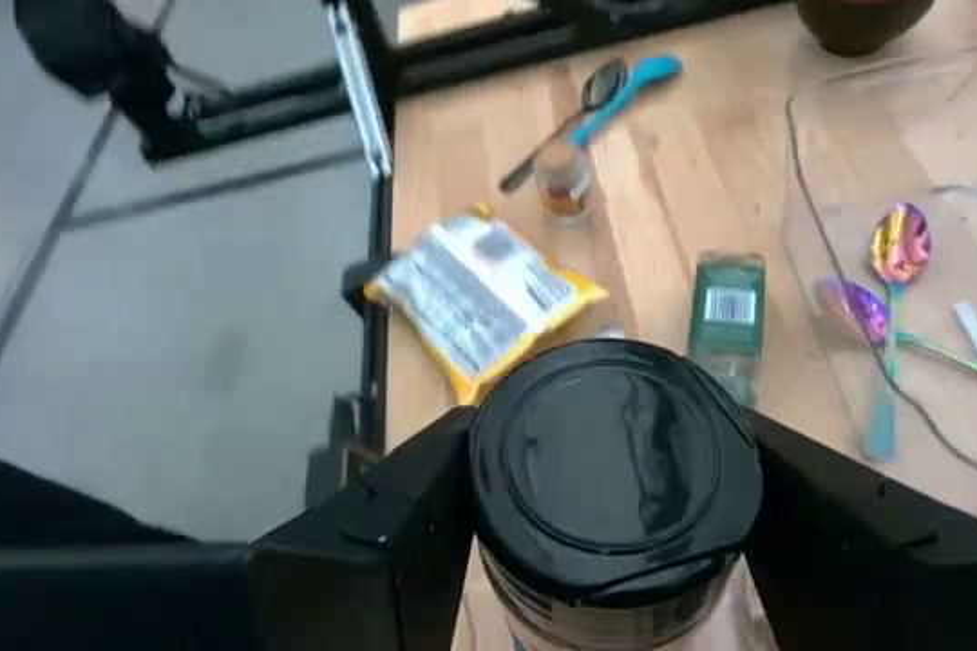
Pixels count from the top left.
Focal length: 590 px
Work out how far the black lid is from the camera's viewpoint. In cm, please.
8.4
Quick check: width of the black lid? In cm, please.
4.1
